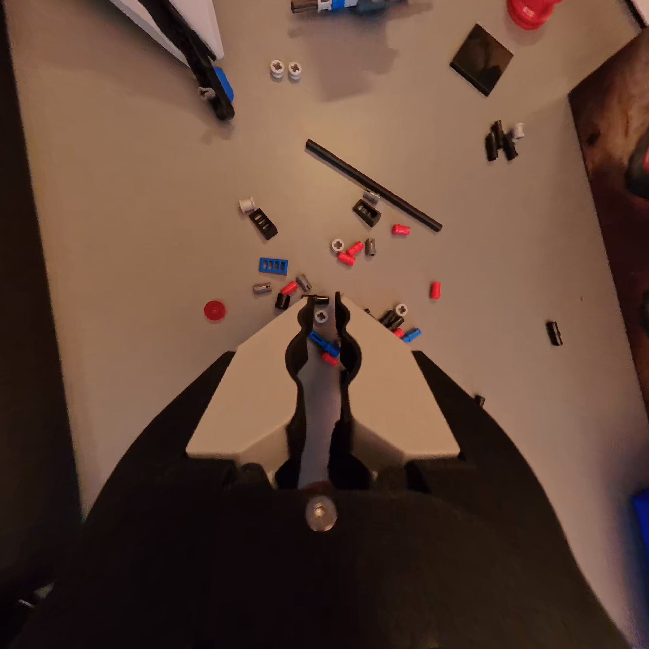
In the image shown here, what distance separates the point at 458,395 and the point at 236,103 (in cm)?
19.0

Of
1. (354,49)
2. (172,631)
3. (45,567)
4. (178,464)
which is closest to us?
(172,631)

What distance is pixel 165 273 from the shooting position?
151 mm

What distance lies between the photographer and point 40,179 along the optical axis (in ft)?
0.465

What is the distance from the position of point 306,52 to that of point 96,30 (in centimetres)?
11.2

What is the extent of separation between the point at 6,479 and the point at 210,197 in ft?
0.545

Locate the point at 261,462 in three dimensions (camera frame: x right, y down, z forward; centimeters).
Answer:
(-1.5, 3.4, 6.6)

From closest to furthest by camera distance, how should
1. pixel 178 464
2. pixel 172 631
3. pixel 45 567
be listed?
pixel 172 631 → pixel 178 464 → pixel 45 567

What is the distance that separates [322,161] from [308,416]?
6.08 inches

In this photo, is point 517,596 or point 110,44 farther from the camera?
point 110,44

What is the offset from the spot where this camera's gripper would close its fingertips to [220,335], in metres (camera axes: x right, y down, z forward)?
(-0.060, 0.021, 0.003)

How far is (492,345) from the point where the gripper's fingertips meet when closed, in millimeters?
118

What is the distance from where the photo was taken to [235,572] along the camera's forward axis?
0.042m

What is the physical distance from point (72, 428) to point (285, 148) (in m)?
0.194

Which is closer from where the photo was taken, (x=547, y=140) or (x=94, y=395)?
(x=94, y=395)

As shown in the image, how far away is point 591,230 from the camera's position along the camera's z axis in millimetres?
192

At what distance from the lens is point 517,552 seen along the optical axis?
0.147 ft

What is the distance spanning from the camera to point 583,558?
189 mm

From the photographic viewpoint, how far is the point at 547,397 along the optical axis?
0.611 feet

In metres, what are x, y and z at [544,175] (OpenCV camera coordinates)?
(0.151, -0.102, 0.187)

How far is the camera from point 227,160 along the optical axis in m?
0.156

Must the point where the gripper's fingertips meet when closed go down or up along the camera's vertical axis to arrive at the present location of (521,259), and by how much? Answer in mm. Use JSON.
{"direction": "up", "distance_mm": 29}

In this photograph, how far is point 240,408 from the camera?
0.241 feet

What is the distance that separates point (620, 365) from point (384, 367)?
221mm

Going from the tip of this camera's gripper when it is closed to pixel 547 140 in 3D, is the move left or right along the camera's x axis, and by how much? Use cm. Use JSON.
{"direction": "right", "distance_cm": 15.3}

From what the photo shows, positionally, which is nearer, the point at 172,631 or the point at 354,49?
the point at 172,631

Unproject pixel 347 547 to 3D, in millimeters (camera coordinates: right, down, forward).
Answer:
(4, 37, 45)
